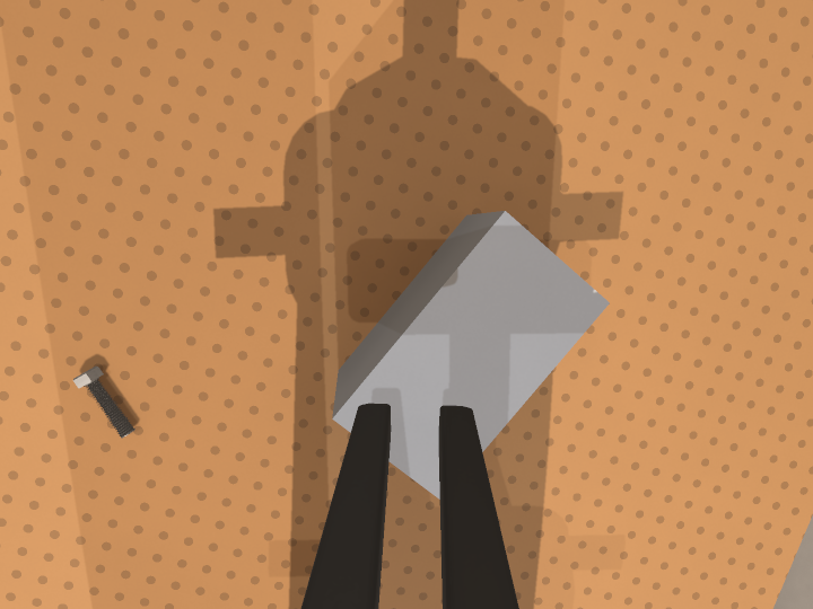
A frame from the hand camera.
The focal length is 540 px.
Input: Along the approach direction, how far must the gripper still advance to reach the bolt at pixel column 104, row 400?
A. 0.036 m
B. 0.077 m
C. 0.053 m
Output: A
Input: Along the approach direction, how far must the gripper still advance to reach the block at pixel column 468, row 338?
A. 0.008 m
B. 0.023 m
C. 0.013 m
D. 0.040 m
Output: B
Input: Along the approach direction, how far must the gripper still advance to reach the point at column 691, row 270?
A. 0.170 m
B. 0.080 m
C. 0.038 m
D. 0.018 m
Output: B
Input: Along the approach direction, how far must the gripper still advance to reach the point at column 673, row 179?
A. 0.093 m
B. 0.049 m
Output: A
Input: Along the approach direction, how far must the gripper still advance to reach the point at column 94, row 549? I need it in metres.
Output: 0.016 m
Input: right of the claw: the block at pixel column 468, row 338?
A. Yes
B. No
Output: A
